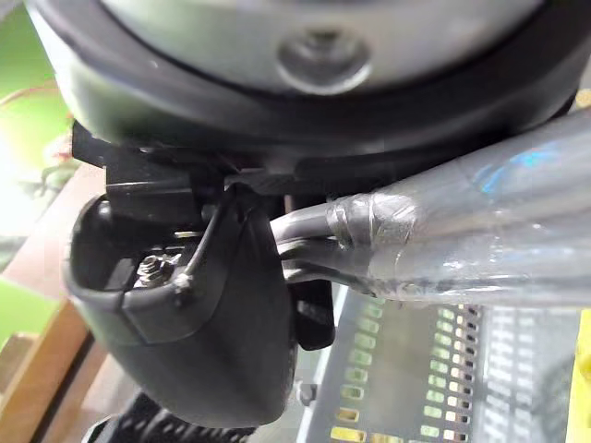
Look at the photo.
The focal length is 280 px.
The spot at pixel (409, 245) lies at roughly 6.3cm from the camera.
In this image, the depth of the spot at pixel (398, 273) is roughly 6.5cm.
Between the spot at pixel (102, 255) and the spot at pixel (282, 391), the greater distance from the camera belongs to the spot at pixel (282, 391).
